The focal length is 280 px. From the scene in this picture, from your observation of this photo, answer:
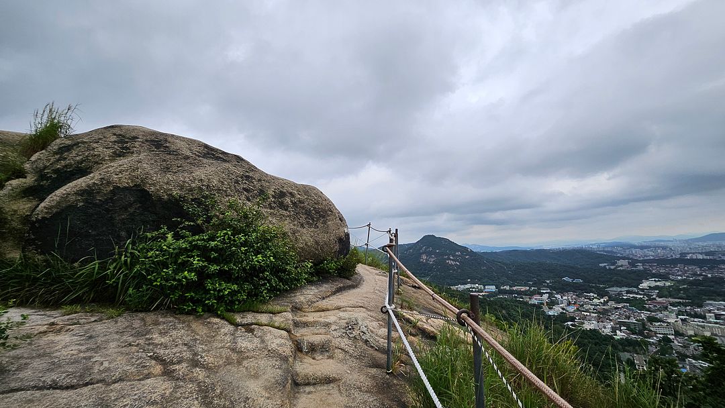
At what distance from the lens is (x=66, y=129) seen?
675 cm

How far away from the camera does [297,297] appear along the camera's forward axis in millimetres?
5574

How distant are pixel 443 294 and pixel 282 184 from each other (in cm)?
586

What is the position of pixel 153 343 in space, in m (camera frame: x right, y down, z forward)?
(-2.46, 1.64, 3.31)

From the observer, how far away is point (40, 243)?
180 inches

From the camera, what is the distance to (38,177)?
17.7 ft

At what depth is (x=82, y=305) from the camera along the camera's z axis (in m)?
4.09

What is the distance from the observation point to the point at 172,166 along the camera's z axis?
19.3ft

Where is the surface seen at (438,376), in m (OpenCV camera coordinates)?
(0.76, 1.74, 2.85)

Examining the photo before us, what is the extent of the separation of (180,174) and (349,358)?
194 inches

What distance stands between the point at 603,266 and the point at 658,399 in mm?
40507

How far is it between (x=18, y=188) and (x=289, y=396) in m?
6.48

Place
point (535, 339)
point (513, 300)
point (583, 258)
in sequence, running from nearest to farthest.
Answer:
point (535, 339) → point (513, 300) → point (583, 258)

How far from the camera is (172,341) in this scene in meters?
3.40

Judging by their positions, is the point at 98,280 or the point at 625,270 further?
the point at 625,270

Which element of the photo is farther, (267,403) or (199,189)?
(199,189)

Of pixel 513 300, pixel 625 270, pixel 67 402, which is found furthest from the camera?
pixel 625 270

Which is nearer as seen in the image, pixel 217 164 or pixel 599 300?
pixel 217 164

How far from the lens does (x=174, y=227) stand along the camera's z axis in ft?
17.6

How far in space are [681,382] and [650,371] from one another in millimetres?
266

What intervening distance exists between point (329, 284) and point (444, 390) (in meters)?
4.44

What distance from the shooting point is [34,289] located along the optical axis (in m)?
4.21

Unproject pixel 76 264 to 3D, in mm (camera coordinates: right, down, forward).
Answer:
(-4606, 967, 4523)
